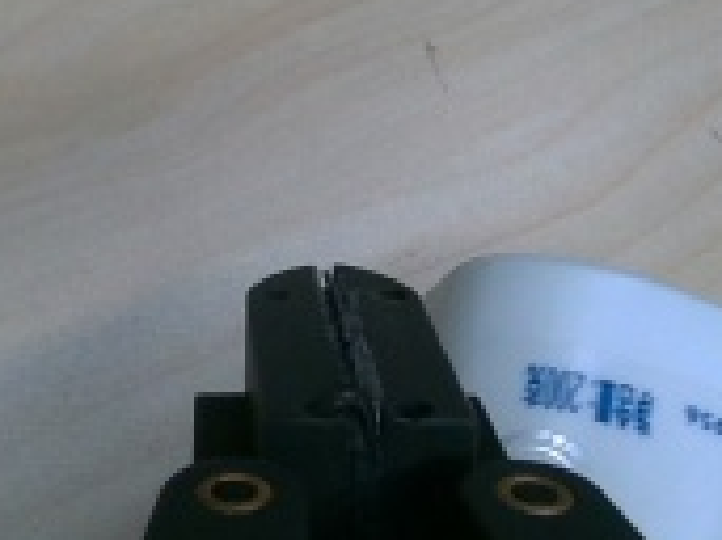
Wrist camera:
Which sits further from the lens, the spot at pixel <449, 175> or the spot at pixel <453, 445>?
the spot at pixel <449, 175>

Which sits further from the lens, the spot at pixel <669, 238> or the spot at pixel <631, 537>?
the spot at pixel <669, 238>

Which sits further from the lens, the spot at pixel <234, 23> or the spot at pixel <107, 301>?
the spot at pixel <234, 23>

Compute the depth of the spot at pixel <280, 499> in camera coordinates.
roughly 2.7 in

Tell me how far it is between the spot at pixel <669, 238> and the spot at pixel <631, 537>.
roughly 3.8 in

